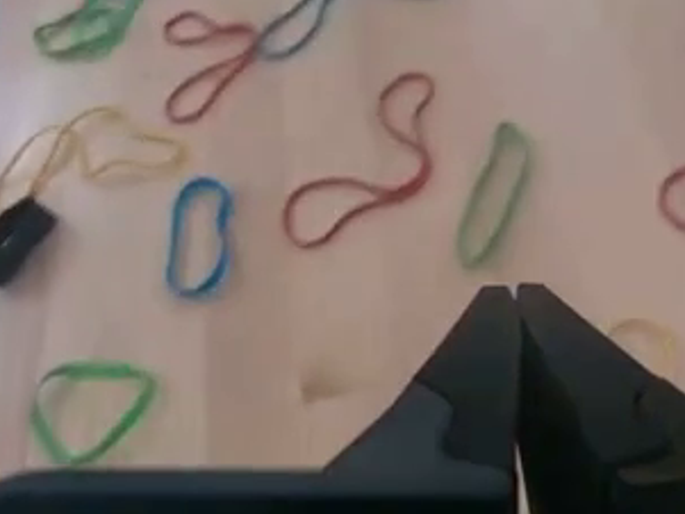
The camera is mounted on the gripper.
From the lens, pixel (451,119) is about 38.6 centimeters away.
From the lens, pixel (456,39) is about 41.4 centimeters away.
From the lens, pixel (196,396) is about 35.9 centimeters away.
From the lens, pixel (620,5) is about 38.6 centimeters away.
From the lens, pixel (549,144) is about 35.8 centimeters away.
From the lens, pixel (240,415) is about 34.6 centimeters away.
